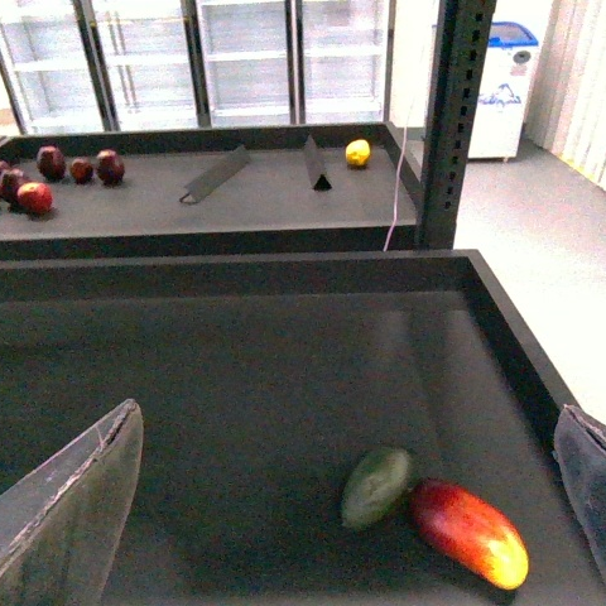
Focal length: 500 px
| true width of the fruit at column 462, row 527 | 0.06 m. |
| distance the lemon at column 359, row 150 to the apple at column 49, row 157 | 0.87 m. |
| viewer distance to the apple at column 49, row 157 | 1.39 m. |
